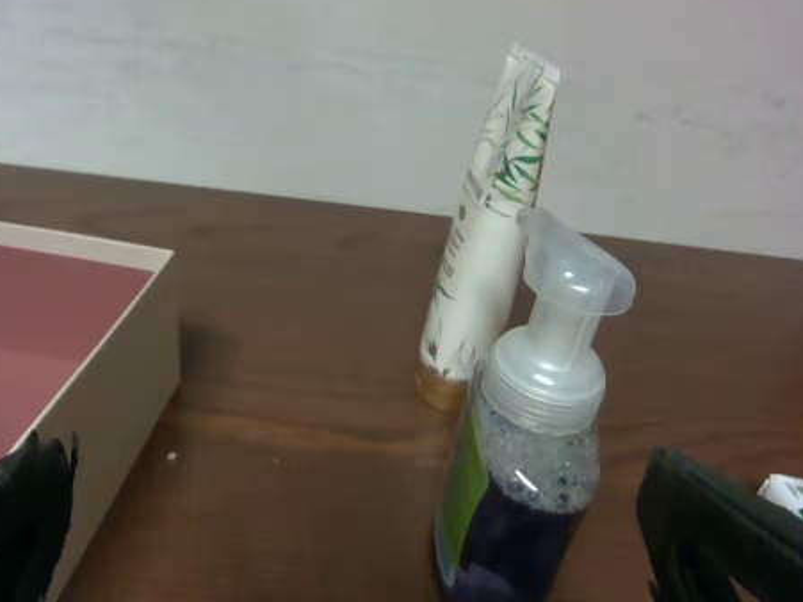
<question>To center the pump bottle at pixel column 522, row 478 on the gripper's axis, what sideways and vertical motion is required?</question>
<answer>56 mm right, then 68 mm down</answer>
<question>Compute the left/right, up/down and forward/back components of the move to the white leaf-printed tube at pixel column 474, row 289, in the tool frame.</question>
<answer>65 mm right, then 64 mm down, then 212 mm forward</answer>
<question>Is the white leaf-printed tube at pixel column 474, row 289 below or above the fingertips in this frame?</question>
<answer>above</answer>
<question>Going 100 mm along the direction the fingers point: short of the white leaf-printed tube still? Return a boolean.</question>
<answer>true</answer>
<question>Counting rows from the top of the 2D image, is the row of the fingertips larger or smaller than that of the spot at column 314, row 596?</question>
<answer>smaller</answer>
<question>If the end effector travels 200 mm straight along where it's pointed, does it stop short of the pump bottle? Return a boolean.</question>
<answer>false</answer>
